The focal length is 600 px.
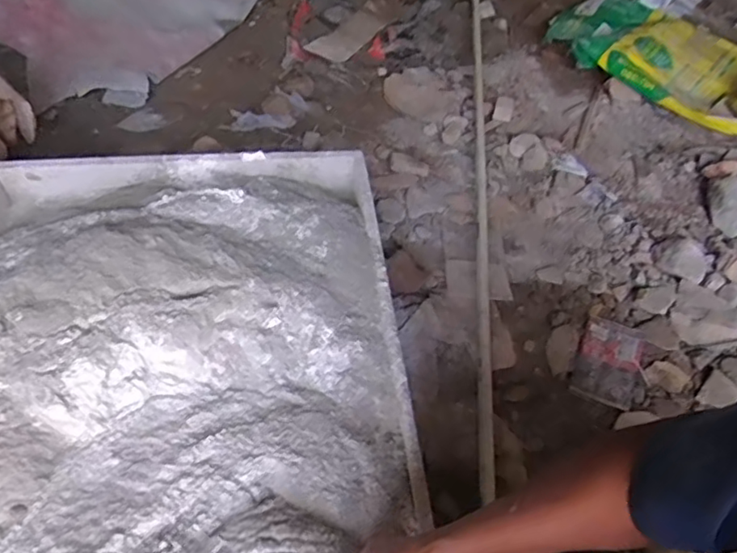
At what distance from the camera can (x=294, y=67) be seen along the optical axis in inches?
57.68

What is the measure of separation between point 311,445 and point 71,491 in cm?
26.6

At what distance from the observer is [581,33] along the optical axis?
4.505 feet

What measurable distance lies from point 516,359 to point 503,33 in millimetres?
1013

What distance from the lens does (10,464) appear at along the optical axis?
27.14 inches

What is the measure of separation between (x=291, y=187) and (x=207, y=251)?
0.242 m

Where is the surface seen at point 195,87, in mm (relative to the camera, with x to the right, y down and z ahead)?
(-403, -443, 1437)

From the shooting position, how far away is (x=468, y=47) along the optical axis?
154.1cm

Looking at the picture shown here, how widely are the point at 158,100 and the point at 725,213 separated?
48.86 inches

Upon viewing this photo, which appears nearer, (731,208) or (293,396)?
(293,396)

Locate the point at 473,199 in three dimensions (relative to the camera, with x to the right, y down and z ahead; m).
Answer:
(0.210, -0.153, 1.166)

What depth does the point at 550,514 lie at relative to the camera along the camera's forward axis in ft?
1.526

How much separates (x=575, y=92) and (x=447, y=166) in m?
0.430

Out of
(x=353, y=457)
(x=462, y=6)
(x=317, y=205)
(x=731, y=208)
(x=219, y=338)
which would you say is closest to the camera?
(x=353, y=457)

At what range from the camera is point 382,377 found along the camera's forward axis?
2.618 feet

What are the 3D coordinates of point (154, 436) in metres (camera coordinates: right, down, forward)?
(-0.258, 0.194, 0.751)

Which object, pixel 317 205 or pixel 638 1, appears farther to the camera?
pixel 638 1

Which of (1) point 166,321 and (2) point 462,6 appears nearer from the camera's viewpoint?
(1) point 166,321

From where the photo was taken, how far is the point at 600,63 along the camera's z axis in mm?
1378

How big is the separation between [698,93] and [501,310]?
2.766ft

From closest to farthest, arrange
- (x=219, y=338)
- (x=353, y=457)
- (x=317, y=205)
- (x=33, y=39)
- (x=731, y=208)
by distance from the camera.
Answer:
(x=353, y=457)
(x=219, y=338)
(x=317, y=205)
(x=731, y=208)
(x=33, y=39)

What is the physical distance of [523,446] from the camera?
84.5 cm

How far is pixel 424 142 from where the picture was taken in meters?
1.267
